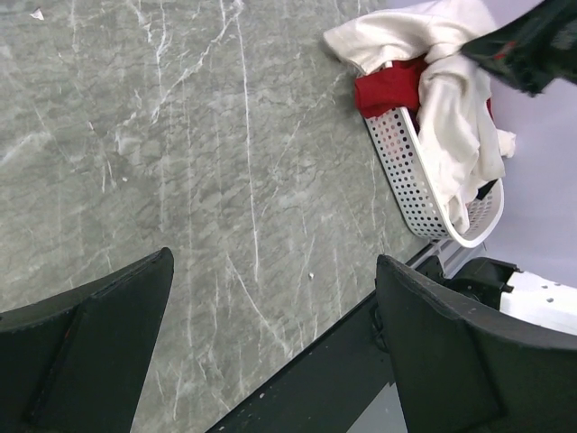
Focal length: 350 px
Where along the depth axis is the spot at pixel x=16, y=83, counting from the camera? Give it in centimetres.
29.0 centimetres

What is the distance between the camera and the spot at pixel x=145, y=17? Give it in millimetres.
369 millimetres

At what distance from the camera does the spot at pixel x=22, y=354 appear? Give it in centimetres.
6.7 centimetres

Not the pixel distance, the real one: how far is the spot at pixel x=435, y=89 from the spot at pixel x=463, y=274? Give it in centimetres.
24.5 centimetres

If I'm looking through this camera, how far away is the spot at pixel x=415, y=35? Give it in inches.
18.0 inches

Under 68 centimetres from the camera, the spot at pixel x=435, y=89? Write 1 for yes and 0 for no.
1

